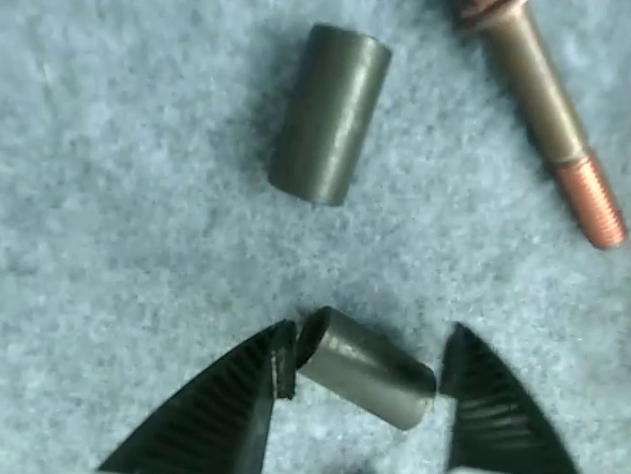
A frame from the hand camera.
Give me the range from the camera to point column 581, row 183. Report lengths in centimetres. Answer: around 11.2 cm
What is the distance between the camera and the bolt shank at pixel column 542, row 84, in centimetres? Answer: around 10.3 cm
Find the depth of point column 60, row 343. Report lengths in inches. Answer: around 4.8 in
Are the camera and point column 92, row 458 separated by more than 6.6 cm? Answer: yep
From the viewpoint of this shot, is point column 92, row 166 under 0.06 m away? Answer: nope
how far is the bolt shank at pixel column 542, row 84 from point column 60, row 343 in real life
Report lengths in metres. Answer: around 0.128 m
